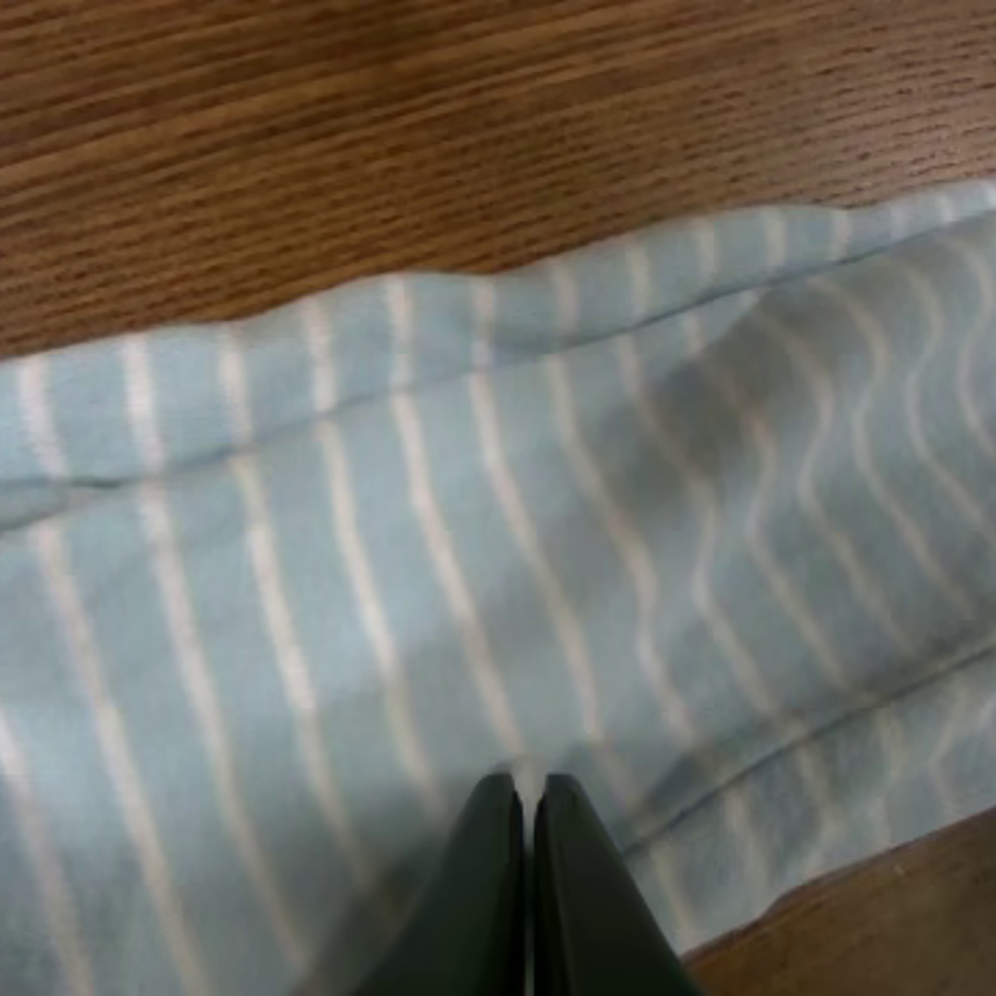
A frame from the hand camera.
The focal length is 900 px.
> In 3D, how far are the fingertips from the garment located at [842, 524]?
2.7 inches, roughly.
